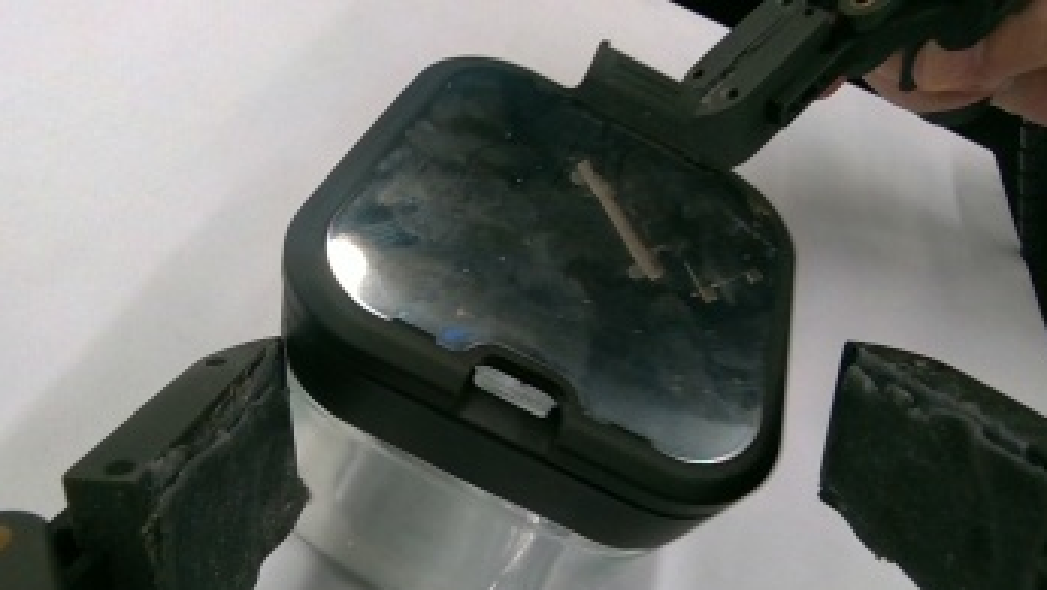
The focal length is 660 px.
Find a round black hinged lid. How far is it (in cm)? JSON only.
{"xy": [540, 270], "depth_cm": 9.6}
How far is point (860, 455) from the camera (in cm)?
8.8
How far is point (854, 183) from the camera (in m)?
0.315
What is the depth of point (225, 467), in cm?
7.5
